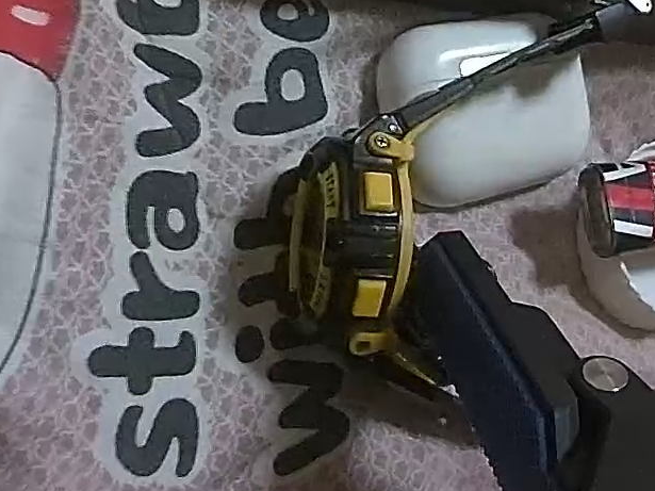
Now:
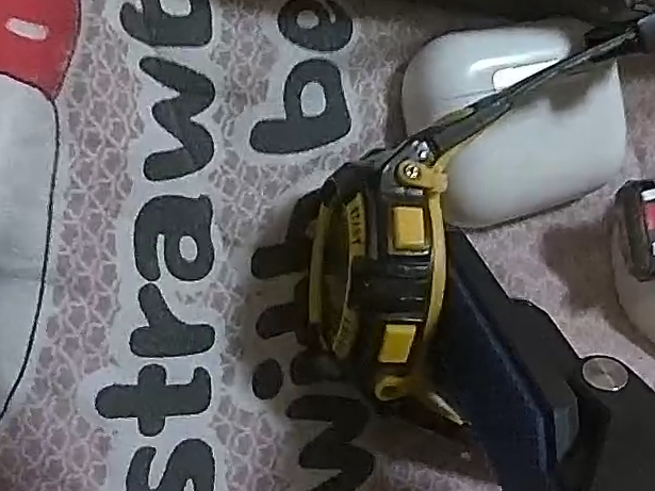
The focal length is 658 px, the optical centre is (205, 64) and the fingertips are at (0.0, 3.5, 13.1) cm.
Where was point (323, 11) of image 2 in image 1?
[302, 4]
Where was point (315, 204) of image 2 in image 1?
[294, 180]
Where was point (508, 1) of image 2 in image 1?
out of view
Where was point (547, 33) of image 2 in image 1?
[514, 27]
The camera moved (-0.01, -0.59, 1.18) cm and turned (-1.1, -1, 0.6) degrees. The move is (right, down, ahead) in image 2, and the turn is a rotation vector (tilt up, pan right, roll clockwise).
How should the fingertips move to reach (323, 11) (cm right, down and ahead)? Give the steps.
In image 1: (302, 4)
Lens distortion: small
Without the rotation = (302, 4) rotated by (1.1, 1, -0.6) degrees = (313, -10)
Disparity in y = -10 - 11 = -21 px
Pixels from centre = -10 - 64 = -74 px
Depth = (focal length * move down - pixels from centre * move ahead) / disparity = (658 * (-0.59) - (-74) * 1.18) / (-21) = (-388.22 - (-87.32)) / (-21) = -300.9 / (-21) = 14.3 cm
Right of the camera = (x - centre x) * depth / focal length = (323 - 205) * 14.3 / 658 = 2.6 cm
Down from the camera = (y - centre y) * depth / focal length = (11 - 64) * 14.3 / 658 = -1.2 cm
Offset = (right, down, depth) - fingertips = (2.6, -1.2, 14.3) - (0.0, 3.5, 13.1) = (2.6, -4.7, 1.2) cm
If I closed now, would that point be between the fingertips? no
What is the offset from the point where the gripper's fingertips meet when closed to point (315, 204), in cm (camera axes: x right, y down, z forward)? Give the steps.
In image 1: (294, 180)
Lens distortion: small
Without the rotation = (294, 180) rotated by (1.1, 1, -0.6) degrees = (307, 166)
Disparity in y = 166 - 204 = -38 px
Pixels from centre = 166 - 64 = 102 px
Depth = (focal length * move down - pixels from centre * move ahead) / disparity = (658 * (-0.59) - 102 * 1.18) / (-38) = (-388.22 - 120.36) / (-38) = -508.58 / (-38) = 13.4 cm
Right of the camera = (x - centre x) * depth / focal length = (315 - 205) * 13.4 / 658 = 2.2 cm
Down from the camera = (y - centre y) * depth / focal length = (204 - 64) * 13.4 / 658 = 2.9 cm
Offset = (right, down, depth) - fingertips = (2.2, 2.9, 13.4) - (0.0, 3.5, 13.1) = (2.2, -0.6, 0.3) cm
If I closed now, would that point be between the fingertips? maybe
